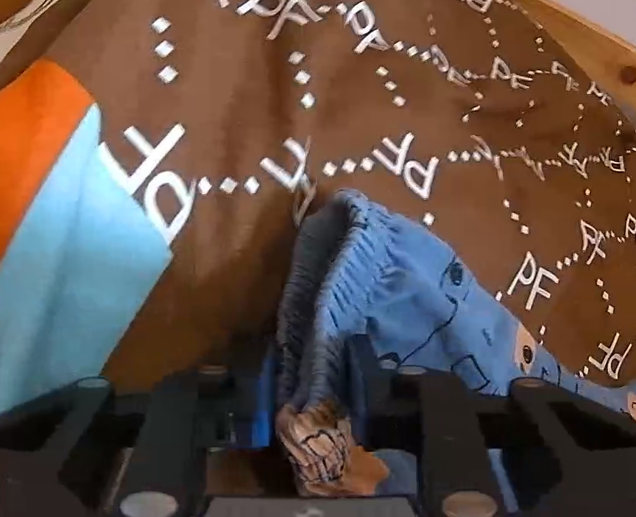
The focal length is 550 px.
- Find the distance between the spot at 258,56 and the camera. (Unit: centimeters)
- 21.5 centimeters
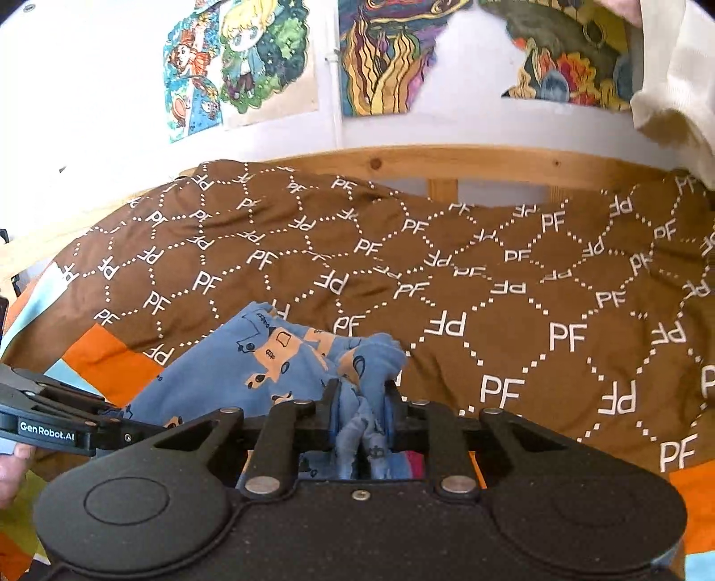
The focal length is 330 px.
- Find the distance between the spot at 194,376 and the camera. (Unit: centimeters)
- 21.2 centimeters
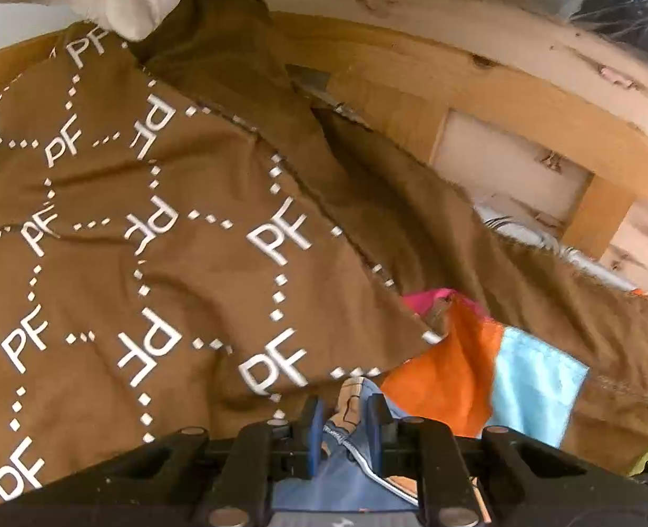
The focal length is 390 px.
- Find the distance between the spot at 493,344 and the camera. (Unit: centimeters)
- 17.9 centimeters
